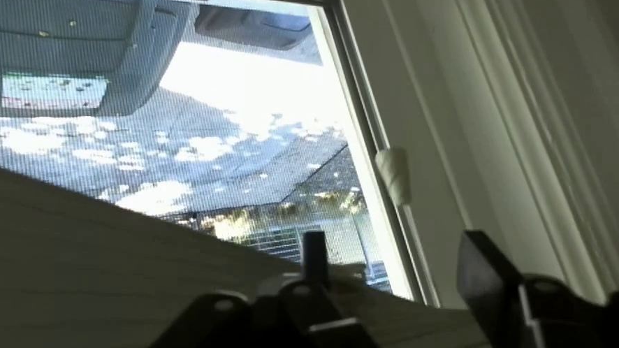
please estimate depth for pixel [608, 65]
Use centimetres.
I'd estimate 32.2 cm.

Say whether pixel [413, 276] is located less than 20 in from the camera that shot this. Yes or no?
Yes.

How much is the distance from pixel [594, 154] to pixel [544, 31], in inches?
approx 3.1 in

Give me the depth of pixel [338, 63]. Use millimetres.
About 321 mm.

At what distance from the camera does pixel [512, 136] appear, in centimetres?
Roughly 28.9 cm.

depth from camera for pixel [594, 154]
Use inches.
It's about 11.2 in away.

